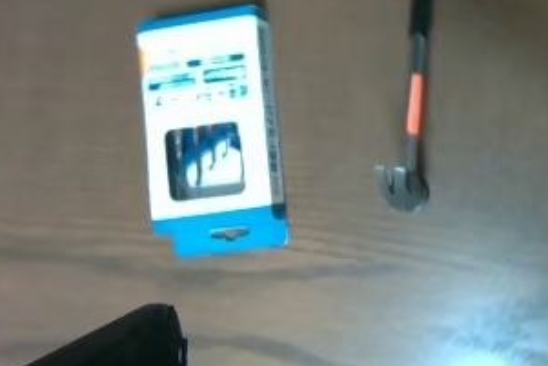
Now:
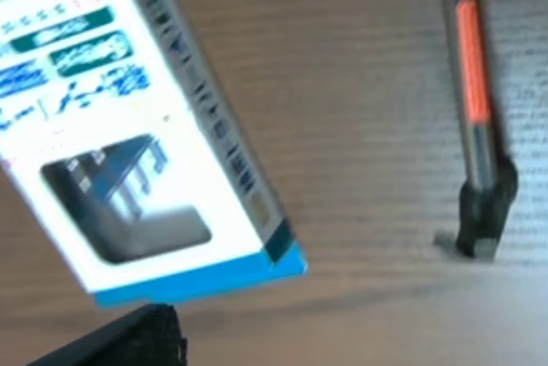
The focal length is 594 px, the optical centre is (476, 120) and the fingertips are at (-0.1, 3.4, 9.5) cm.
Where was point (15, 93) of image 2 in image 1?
[175, 87]
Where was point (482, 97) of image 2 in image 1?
[417, 124]
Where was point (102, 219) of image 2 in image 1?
[183, 173]
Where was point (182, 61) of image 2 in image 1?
[266, 91]
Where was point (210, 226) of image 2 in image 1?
[246, 183]
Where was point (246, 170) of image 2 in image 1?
[276, 161]
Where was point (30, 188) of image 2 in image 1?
[152, 144]
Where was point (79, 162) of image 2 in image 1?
[187, 134]
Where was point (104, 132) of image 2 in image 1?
[212, 117]
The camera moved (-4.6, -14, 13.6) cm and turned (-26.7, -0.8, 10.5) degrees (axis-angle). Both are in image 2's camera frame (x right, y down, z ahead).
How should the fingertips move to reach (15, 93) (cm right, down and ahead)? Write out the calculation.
Same point in image 1: (175, 87)
Lens distortion: small
Without the rotation = (175, 87) rotated by (26.7, 0.8, -10.5) degrees = (121, -151)
Parallax in y = -151 - 93 = -244 px
Pixels from centre = -151 - 120 = -271 px
Depth = (focal length × move down - pixels from centre × move ahead) / parallax = (594 × (-14) - (-271) × 13.6) / (-244) = (-8316 - (-3685.6)) / (-244) = -4630.4 / (-244) = 19.0 cm
Right of the camera ≈ -15.0 cm
Down from the camera ≈ -0.9 cm
Offset = (right, down, depth) - fingertips = (-15.0, -0.9, 19.0) - (-0.1, 3.4, 9.5) = (-14.9, -4.3, 9.5) cm
Is that point where the fingertips would close? no
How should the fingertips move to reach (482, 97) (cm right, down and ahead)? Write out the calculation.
Same point in image 1: (417, 124)
Lens distortion: small
Without the rotation = (417, 124) rotated by (26.7, 0.8, -10.5) degrees = (394, -160)
Parallax in y = -160 - 97 = -257 px
Pixels from centre = -160 - 120 = -280 px
Depth = (focal length × move down - pixels from centre × move ahead) / parallax = (594 × (-14) - (-280) × 13.6) / (-257) = (-8316 - (-3808)) / (-257) = -4508 / (-257) = 17.5 cm
Right of the camera = (x - centre x) × depth / focal length = (482 - 476) × 17.5 / 594 = 0.2 cm
Down from the camera = (y - centre y) × depth / focal length = (97 - 120) × 17.5 / 594 = -0.7 cm
Offset = (right, down, depth) - fingertips = (0.2, -0.7, 17.5) - (-0.1, 3.4, 9.5) = (0.3, -4.1, 8.0) cm
Is that point where the fingertips would close? no
